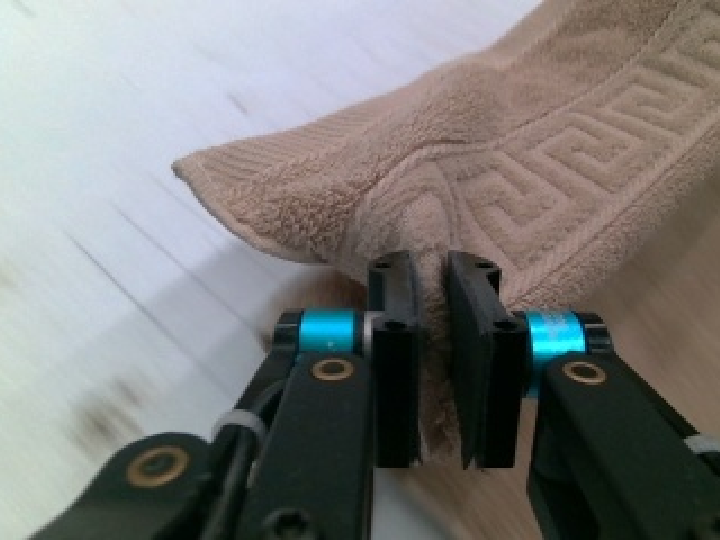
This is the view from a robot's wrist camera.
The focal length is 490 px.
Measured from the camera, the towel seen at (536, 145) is eighteen centimetres away.
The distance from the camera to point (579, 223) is fifteen centimetres.
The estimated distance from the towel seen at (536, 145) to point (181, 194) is fourteen centimetres.
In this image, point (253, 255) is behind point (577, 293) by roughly four centimetres.
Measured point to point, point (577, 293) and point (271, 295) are ten centimetres apart.
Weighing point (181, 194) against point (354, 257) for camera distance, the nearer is point (354, 257).
